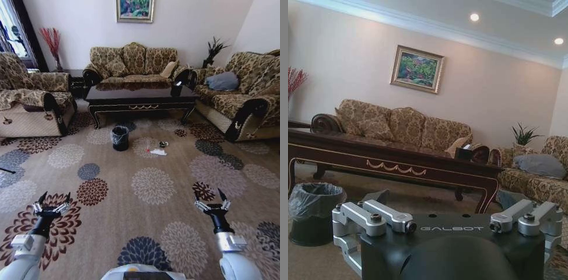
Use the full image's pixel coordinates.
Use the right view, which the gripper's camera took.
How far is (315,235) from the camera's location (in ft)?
3.74

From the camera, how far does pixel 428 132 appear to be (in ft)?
11.55

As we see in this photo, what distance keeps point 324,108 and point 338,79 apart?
1.696 ft

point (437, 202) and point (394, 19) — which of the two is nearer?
point (437, 202)

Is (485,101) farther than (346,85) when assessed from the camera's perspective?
Yes

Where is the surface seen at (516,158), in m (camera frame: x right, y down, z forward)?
(0.972, 0.202, 2.489)

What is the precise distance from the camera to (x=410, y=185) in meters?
2.84

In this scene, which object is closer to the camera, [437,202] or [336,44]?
[437,202]

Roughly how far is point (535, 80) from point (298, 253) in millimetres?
4250

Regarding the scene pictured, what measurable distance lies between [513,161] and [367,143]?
167.2cm

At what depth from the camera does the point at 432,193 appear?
262.9 centimetres

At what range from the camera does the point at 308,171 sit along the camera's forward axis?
255.6 cm

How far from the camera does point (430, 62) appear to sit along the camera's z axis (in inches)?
149.58

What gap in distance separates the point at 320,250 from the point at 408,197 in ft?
4.03

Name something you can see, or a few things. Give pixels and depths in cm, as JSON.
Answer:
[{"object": "table", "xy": [383, 159], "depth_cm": 172.5}, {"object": "bin", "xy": [312, 211], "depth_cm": 111.6}]

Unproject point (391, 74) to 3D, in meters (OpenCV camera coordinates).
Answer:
(-0.592, -1.059, 3.738)

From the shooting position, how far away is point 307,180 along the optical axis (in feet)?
7.24

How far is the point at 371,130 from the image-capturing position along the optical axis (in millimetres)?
3179
